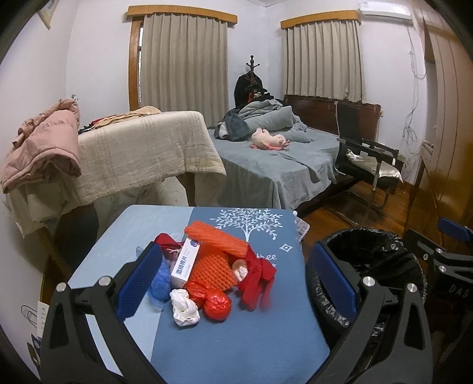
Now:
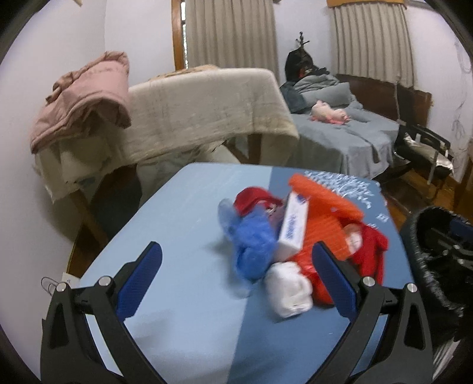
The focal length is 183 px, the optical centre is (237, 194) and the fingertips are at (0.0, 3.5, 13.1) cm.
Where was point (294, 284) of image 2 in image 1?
[182, 304]
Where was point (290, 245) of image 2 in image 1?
[179, 278]
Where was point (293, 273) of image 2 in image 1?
[182, 297]
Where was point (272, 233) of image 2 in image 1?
[166, 269]
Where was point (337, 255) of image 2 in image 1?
[223, 284]
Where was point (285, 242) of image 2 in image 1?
[175, 276]
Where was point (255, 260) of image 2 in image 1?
[158, 287]
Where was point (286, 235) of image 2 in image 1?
[176, 271]
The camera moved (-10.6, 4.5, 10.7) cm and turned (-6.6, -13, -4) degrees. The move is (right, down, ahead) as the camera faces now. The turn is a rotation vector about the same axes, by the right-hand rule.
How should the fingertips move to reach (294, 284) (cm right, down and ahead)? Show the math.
Same point in image 1: (182, 304)
Lens distortion: too large to triangulate
Depth by eye ~ 17.9 cm
Right of the camera ~ 6.4 cm
Down from the camera ~ 10.1 cm
From the fingertips = (right, down, depth) - fingertips = (6.4, 10.1, 17.9) - (0.0, 3.5, 13.1) = (6.4, 6.6, 4.8) cm
Between the fingers? no
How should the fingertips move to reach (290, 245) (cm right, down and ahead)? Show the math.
Same point in image 1: (179, 278)
Lens distortion: too large to triangulate
Depth by eye ~ 20.5 cm
Right of the camera ~ 6.3 cm
Down from the camera ~ 6.1 cm
From the fingertips = (right, down, depth) - fingertips = (6.3, 6.1, 20.5) - (0.0, 3.5, 13.1) = (6.3, 2.6, 7.4) cm
Between the fingers? no
